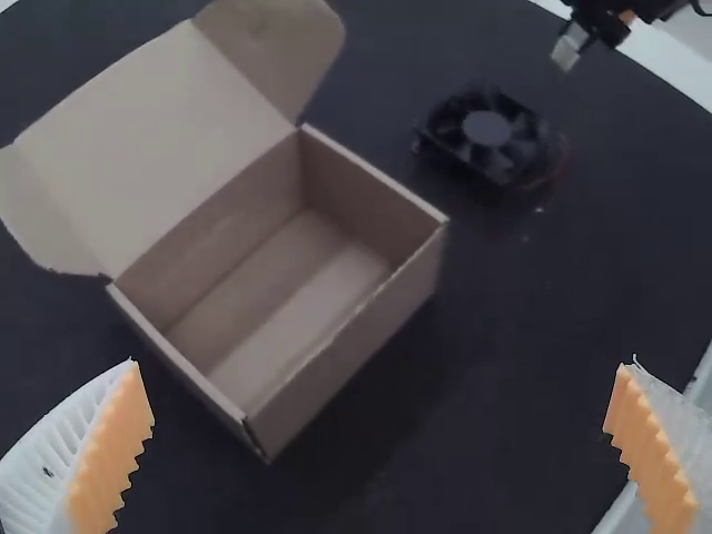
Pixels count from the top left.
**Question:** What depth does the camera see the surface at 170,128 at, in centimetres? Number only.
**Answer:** 38

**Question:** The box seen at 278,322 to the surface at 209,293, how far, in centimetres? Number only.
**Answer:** 6

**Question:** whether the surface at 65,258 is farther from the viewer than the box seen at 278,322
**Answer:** No

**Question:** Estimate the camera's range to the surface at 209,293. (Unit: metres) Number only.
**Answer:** 0.44

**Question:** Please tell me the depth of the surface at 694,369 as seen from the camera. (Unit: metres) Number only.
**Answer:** 0.42

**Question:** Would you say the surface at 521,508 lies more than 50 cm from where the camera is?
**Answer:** No

